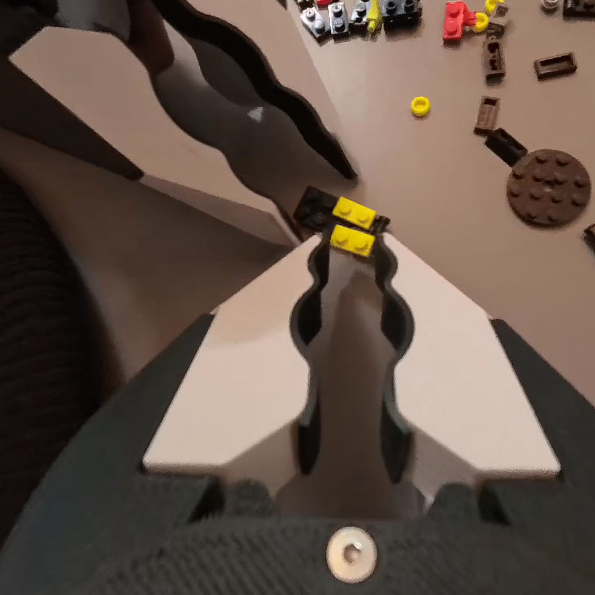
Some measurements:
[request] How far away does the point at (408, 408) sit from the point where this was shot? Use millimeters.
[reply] approx. 72 mm
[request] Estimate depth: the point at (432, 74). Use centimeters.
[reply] approx. 17.0 cm
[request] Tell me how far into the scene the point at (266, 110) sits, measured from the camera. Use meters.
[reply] approx. 0.189 m
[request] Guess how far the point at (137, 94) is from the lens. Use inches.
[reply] approx. 4.9 in
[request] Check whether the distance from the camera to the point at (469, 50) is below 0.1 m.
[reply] no
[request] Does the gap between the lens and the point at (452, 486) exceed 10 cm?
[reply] no
